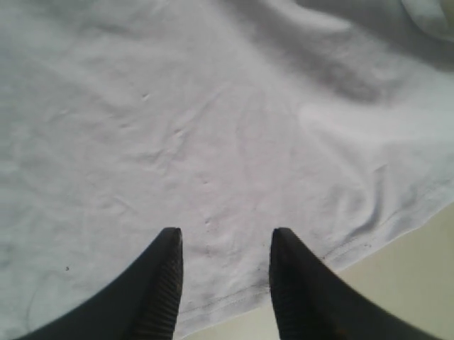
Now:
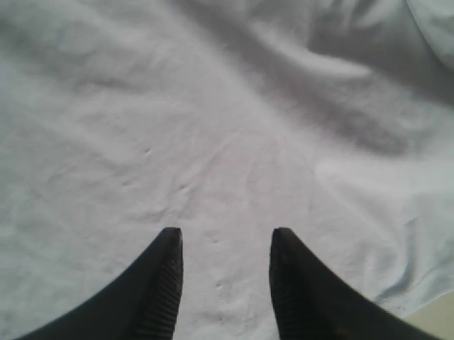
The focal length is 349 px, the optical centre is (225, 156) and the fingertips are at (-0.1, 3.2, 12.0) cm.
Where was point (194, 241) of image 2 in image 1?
[185, 181]
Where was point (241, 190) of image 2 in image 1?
[230, 136]
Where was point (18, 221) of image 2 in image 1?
[20, 158]
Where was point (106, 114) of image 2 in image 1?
[106, 58]
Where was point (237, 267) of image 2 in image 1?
[224, 205]
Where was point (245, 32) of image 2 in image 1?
out of view
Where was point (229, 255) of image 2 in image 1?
[217, 195]
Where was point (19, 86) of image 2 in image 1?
[23, 28]
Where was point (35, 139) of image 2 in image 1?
[37, 81]
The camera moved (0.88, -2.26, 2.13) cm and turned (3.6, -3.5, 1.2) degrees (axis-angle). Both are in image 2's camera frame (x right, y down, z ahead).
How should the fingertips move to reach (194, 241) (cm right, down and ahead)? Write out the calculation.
Match in image 1: (185, 181)
Lens distortion: small
Corrected for the turn = (185, 181) rotated by (-3.6, 3.5, -1.2) degrees = (207, 204)
Shift in y = 204 - 241 = -37 px
Pixels from centre = 204 - 156 = 48 px
Depth = (focal length * move down - pixels from centre * move ahead) / shift = (349 * (-2.26) - 48 * 2.13) / (-37) = (-788.74 - 102.24) / (-37) = -890.98 / (-37) = 24.1 cm
Right of the camera = (x - centre x) * depth / focal length = (194 - 225) * 24.1 / 349 = -2.1 cm
Down from the camera = (y - centre y) * depth / focal length = (241 - 156) * 24.1 / 349 = 5.9 cm
Offset = (right, down, depth) - fingertips = (-2.1, 5.9, 24.1) - (-0.1, 3.2, 12.0) = (-2.0, 2.7, 12.1) cm
If I closed now, would that point be between the fingertips? no
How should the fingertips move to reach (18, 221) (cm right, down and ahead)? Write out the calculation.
Match in image 1: (20, 158)
Lens distortion: small
Corrected for the turn = (20, 158) rotated by (-3.6, 3.5, -1.2) degrees = (48, 183)
Shift in y = 183 - 221 = -38 px
Pixels from centre = 183 - 156 = 27 px
Depth = (focal length * move down - pixels from centre * move ahead) / shift = (349 * (-2.26) - 27 * 2.13) / (-38) = (-788.74 - 57.51) / (-38) = -846.25 / (-38) = 22.3 cm
Right of the camera = (x - centre x) * depth / focal length = (18 - 225) * 22.3 / 349 = -13.2 cm
Down from the camera = (y - centre y) * depth / focal length = (221 - 156) * 22.3 / 349 = 4.2 cm
Offset = (right, down, depth) - fingertips = (-13.2, 4.2, 22.3) - (-0.1, 3.2, 12.0) = (-13.1, 1.0, 10.3) cm
If I closed now, would that point be between the fingertips? no
